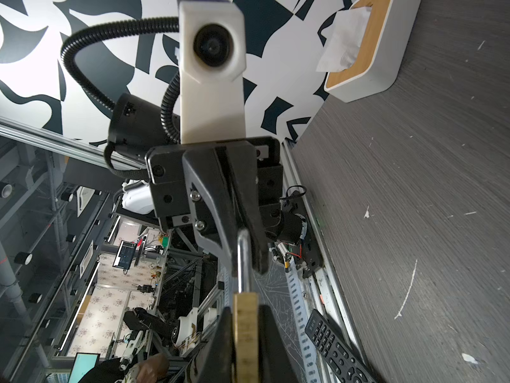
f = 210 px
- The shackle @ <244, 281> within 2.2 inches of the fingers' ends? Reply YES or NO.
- YES
